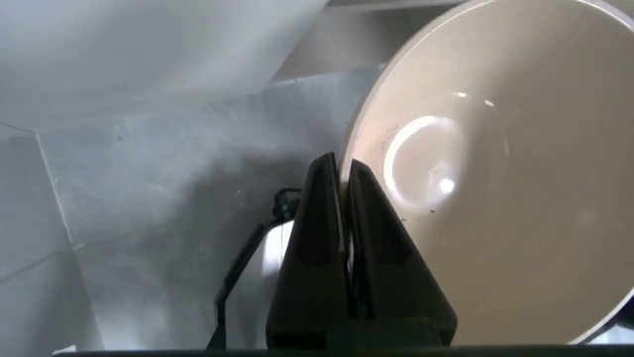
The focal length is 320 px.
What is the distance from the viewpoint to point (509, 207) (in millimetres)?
168

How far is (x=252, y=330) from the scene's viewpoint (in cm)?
54.4

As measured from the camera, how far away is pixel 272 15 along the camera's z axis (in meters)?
0.311

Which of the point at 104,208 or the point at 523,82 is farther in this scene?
the point at 104,208

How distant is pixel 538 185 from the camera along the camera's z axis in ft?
0.532

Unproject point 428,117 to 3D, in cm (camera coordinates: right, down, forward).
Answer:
(5.5, -3.2, 15.9)

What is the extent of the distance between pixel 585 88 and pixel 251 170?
67.9cm

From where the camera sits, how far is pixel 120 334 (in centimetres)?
68.3

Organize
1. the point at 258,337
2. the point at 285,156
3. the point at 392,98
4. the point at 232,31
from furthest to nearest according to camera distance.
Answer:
the point at 285,156 → the point at 258,337 → the point at 232,31 → the point at 392,98

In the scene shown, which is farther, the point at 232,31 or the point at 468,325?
the point at 232,31

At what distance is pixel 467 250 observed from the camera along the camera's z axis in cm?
16.8

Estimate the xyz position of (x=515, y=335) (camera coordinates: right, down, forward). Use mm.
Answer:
(91, 70, 144)

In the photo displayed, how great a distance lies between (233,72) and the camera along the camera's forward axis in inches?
18.84

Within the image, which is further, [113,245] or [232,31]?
[113,245]

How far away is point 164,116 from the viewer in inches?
27.00

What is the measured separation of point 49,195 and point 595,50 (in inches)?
30.87

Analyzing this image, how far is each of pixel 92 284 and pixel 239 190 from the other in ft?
1.165

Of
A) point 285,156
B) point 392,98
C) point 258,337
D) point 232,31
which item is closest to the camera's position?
point 392,98

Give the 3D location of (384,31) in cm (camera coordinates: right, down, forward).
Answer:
(15.4, -33.7, 71.6)

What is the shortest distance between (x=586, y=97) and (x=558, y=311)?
9.7cm

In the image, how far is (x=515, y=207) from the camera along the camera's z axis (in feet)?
0.546

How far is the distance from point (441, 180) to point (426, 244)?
0.034m

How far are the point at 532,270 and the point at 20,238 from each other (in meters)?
0.647
